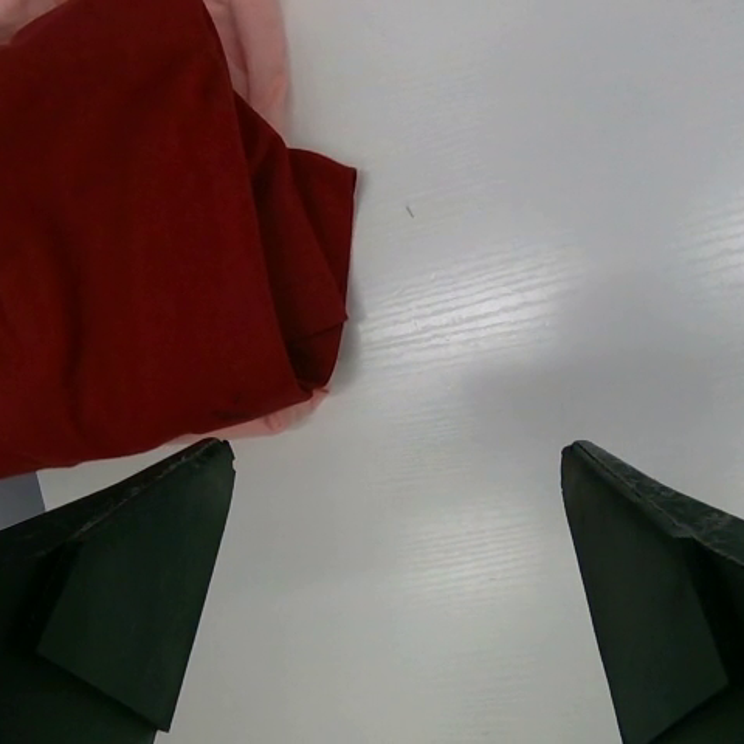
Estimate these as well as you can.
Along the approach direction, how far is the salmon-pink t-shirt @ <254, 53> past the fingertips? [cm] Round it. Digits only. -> 24
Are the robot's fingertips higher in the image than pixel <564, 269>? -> no
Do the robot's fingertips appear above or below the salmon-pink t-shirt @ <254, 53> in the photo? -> below
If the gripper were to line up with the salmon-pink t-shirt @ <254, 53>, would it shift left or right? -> left
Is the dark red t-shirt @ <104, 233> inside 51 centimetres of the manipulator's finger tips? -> yes
